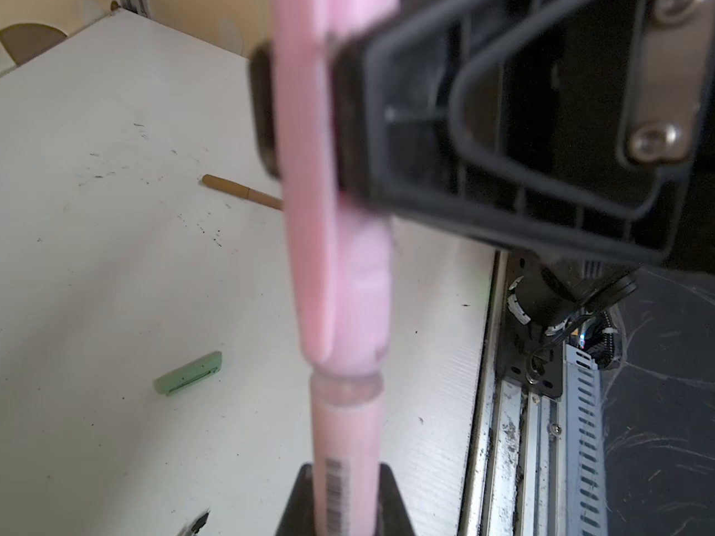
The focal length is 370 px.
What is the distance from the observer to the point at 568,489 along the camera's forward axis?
0.349m

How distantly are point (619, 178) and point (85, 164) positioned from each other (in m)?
0.539

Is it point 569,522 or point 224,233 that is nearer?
point 569,522

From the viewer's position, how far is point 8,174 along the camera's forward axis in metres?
0.412

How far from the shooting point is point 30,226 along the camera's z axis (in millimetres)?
383

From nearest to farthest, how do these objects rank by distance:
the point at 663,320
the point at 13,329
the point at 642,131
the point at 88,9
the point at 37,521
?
1. the point at 642,131
2. the point at 37,521
3. the point at 13,329
4. the point at 663,320
5. the point at 88,9

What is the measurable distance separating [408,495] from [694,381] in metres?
0.375

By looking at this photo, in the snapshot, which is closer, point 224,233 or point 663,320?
point 224,233

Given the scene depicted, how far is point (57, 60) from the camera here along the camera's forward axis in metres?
0.532

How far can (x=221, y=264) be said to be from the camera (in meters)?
0.403

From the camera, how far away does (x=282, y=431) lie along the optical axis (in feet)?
1.074

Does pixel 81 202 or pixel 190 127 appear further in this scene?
pixel 190 127

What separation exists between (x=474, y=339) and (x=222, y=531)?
0.970 feet

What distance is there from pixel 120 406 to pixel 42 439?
56mm

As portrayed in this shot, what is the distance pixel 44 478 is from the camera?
274 millimetres

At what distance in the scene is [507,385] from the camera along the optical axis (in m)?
0.396

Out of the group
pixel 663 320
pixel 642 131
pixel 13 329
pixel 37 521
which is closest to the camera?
pixel 642 131

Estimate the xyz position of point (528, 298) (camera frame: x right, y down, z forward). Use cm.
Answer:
(18.8, 3.2, 41.6)

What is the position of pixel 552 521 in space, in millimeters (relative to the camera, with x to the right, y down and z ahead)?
(172, 211, 332)

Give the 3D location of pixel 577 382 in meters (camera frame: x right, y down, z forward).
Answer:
(0.240, 0.118, 0.413)

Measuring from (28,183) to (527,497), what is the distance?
605 millimetres

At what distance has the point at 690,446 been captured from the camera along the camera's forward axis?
1.307 feet

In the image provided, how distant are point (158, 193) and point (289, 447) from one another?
315 millimetres
